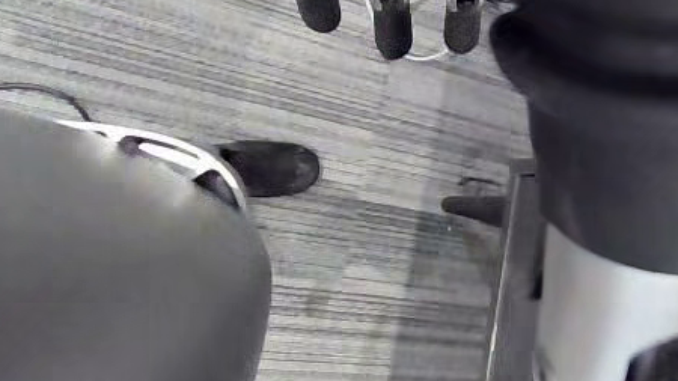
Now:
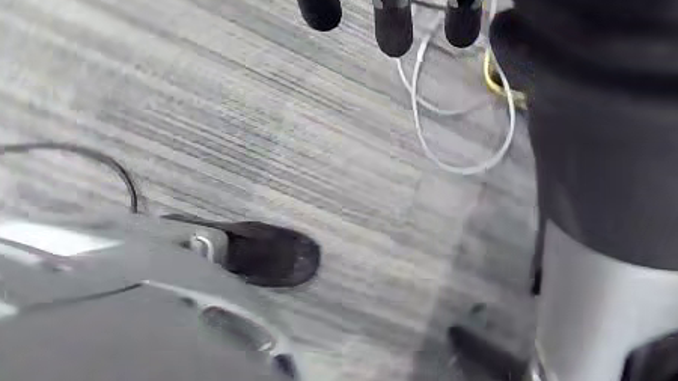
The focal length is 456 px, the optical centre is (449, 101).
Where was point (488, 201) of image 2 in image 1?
[456, 84]
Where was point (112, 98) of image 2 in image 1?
[54, 29]
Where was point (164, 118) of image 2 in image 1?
[115, 42]
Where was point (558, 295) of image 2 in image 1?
on the gripper
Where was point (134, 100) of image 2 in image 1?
[79, 28]
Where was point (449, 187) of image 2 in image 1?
[417, 77]
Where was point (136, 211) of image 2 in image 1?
hidden
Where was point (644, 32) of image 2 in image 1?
on the gripper
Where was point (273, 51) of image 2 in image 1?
out of view
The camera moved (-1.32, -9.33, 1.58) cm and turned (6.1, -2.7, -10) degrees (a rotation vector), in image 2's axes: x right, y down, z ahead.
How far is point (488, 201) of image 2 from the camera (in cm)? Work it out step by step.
In image 1: (456, 84)
Lens distortion: small
Without the rotation = (456, 84) rotated by (-6.1, 2.7, 10) degrees = (476, 136)
Shift in y = 136 - 201 = -65 px
Pixels from centre = 136 - 101 = 35 px
Depth = (focal length * move down - pixels from centre * move ahead) / shift = (456 * (-9.33) - 35 * 1.58) / (-65) = (-4254.48 - 55.3) / (-65) = -4309.78 / (-65) = 66.3 cm
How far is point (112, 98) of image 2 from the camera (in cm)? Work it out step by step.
In image 1: (54, 29)
Lens distortion: small
Without the rotation = (54, 29) rotated by (-6.1, 2.7, 10) degrees = (110, 18)
Shift in y = 18 - 98 = -80 px
Pixels from centre = 18 - 101 = -83 px
Depth = (focal length * move down - pixels from centre * move ahead) / shift = (456 * (-9.33) - (-83) * 1.58) / (-80) = (-4254.48 - (-131.14)) / (-80) = -4123.34 / (-80) = 51.5 cm
